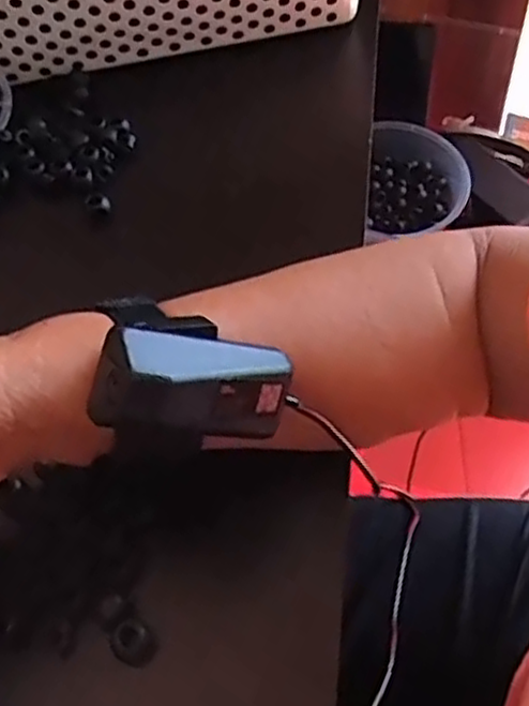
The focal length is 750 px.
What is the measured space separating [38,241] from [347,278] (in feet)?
0.808

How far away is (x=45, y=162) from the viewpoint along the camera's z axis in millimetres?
454

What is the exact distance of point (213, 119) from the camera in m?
0.553

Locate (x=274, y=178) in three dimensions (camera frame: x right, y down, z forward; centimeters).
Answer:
(0.8, -14.0, 58.6)

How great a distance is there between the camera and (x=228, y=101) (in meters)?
0.549

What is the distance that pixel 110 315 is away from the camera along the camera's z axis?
0.969ft

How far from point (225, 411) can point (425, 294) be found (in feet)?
0.347

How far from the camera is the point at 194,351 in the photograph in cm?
26.1

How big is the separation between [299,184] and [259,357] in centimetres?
34.7

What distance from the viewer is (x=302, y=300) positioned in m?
0.310

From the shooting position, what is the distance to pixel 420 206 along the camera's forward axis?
710 millimetres

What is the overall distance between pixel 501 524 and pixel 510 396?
21.6 cm

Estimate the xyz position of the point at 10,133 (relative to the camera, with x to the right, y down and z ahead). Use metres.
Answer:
(-0.161, -0.139, 0.461)

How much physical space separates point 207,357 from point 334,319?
68 millimetres

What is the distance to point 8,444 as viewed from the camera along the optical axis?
274 millimetres

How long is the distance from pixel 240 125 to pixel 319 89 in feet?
0.223

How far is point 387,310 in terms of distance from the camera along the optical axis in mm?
311

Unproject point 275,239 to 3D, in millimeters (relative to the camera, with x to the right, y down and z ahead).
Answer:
(9, -93, 604)
